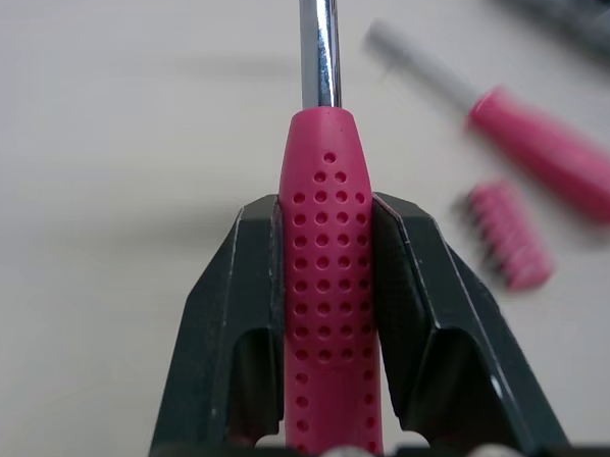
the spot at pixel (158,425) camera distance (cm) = 5.2
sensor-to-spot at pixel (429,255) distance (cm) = 6.5
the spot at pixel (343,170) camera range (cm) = 8.4
